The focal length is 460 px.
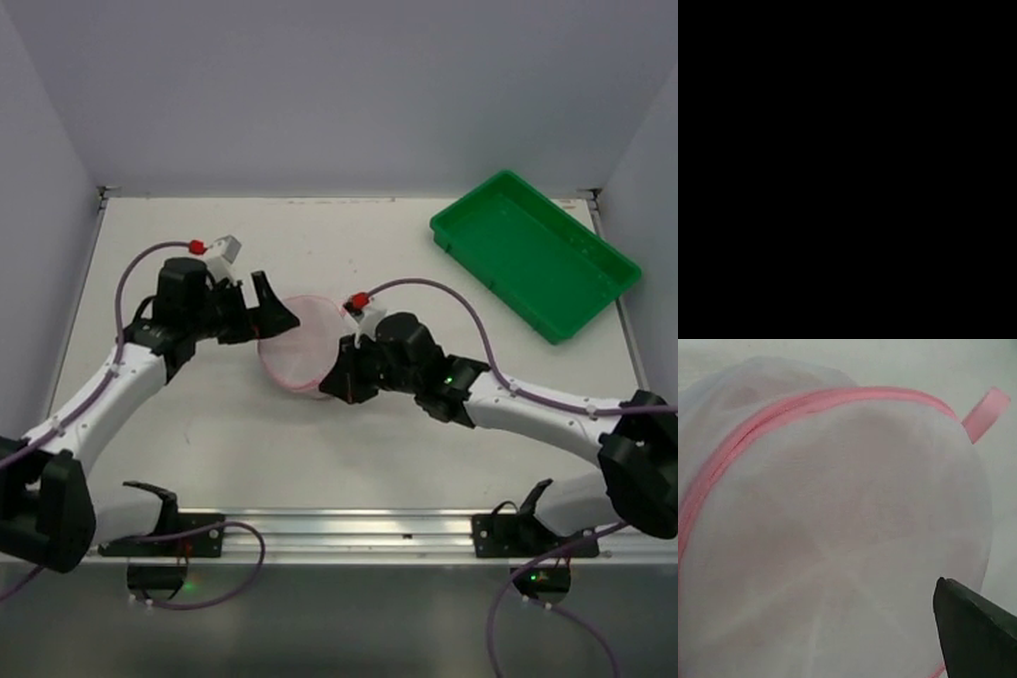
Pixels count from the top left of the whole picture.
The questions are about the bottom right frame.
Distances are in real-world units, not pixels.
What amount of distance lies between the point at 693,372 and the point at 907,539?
6.84 inches

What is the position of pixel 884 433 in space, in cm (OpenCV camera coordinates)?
(1.4, -2.9, 17.7)

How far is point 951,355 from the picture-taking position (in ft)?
1.47

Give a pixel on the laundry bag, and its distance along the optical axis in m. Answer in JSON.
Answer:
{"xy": [811, 561], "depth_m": 0.182}

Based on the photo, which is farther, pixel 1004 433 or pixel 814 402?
pixel 1004 433

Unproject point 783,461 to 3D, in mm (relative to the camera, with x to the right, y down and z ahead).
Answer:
(-22, -16, 160)

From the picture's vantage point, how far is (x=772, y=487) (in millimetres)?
161

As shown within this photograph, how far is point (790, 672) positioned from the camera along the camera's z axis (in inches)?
7.38

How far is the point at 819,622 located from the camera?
192mm

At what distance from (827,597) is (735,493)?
0.208ft

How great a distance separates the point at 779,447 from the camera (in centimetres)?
15.6

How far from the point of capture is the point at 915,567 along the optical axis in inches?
8.28

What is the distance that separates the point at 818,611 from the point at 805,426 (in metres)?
0.08

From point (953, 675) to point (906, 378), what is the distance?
320 mm

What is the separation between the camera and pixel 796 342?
1.084ft

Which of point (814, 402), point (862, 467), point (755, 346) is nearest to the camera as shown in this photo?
point (814, 402)

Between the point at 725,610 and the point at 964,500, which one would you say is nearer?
the point at 725,610

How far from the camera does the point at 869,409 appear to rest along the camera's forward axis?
0.552ft
